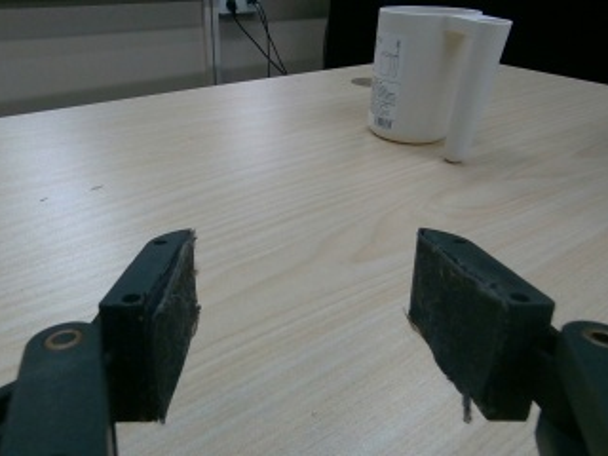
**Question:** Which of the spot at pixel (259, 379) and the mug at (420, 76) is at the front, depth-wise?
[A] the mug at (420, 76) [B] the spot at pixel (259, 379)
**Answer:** [B] the spot at pixel (259, 379)

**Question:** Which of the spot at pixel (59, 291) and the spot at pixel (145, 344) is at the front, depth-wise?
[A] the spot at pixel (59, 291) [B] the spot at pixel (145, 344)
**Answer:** [B] the spot at pixel (145, 344)

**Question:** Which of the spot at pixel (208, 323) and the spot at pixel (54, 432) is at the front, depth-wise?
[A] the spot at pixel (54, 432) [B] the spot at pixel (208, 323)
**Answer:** [A] the spot at pixel (54, 432)

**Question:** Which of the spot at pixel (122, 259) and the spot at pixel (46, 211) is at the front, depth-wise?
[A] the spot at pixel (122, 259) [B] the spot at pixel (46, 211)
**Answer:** [A] the spot at pixel (122, 259)

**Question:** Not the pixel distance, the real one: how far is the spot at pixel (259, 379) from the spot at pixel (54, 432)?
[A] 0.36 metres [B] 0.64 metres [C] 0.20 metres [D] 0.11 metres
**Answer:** [D] 0.11 metres

